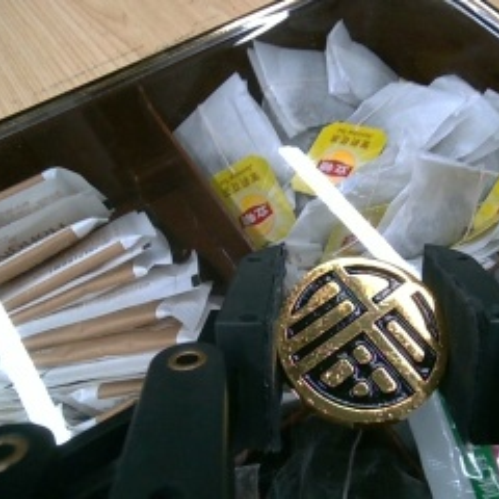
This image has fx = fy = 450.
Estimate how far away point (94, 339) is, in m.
0.129
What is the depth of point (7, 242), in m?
0.142
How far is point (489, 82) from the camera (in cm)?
18.4
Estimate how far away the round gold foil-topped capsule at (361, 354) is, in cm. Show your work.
Actual span ≈ 2.9 cm
Edges: (361, 258), (361, 423)
Span in the image = 423 - 258 = 165 px
Depth = focal length * actual span / span in the image = 450 * 2.9 / 165 = 7.9 cm
